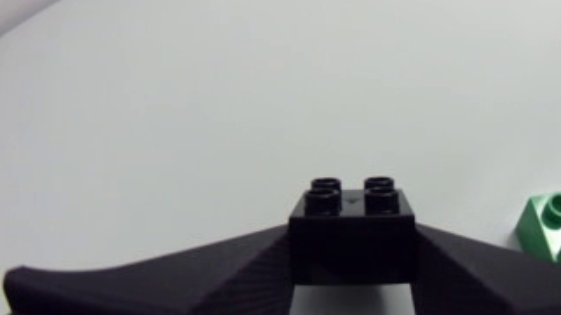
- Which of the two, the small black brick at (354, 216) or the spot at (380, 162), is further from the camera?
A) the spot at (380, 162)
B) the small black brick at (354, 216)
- A
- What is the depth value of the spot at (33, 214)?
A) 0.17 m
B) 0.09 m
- A
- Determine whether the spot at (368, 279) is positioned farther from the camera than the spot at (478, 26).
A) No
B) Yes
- A
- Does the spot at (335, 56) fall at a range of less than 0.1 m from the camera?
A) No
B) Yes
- A
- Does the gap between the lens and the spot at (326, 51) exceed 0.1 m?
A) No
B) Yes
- B
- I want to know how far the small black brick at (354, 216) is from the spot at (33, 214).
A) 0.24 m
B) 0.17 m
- B
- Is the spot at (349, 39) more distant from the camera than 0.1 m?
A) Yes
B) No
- A
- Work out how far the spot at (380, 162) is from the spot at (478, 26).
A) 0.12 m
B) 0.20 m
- A
